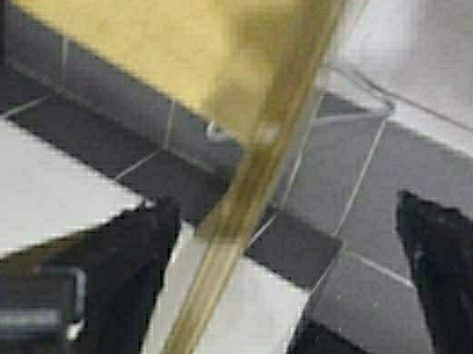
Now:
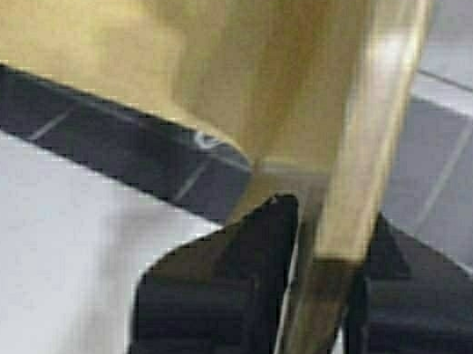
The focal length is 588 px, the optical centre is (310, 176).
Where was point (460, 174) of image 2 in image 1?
[370, 171]
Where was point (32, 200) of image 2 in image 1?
out of view
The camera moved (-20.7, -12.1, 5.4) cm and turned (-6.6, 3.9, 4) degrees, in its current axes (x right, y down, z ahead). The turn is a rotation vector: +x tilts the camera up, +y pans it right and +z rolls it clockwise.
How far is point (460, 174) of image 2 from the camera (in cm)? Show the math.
Same point in image 1: (370, 171)
Lens distortion: small
Without the rotation = (370, 171) rotated by (6.6, -3.9, -4) degrees = (327, 100)
Disparity in x = 327 - 460 = -133 px
Pixels from centre = 327 - 310 = 17 px
Depth = (focal length × move right - pixels from centre × move ahead) / disparity = (588 × (-20.7) - 17 × 5.4) / (-133) = (-12171.6 - 91.8) / (-133) = -12263.4 / (-133) = 92.2 cm
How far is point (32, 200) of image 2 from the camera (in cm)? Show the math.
Same point in image 1: out of view, so can't triangulate
Estimated depth ≈ 84.9 cm
